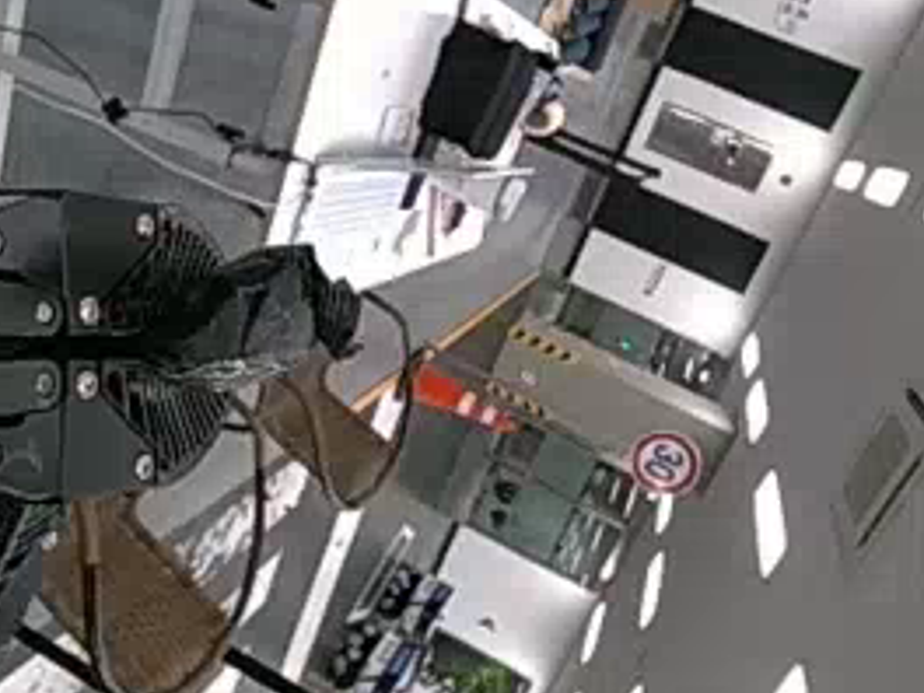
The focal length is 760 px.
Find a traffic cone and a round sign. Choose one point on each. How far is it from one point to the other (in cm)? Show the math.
Traffic cone: pixel (442, 393), depth ≈ 499.0 cm
Round sign: pixel (670, 456), depth ≈ 484.6 cm
Difference across the image ≈ 151.3 cm
Depth difference = 499.0 − 484.6 = 14.4 cm
Total distance = √(difference across the image² + depth difference²) = √(151.3² + 14.4²) = 152.0 cm
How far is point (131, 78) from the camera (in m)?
1.649
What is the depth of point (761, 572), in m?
5.151
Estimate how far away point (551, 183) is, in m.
7.334
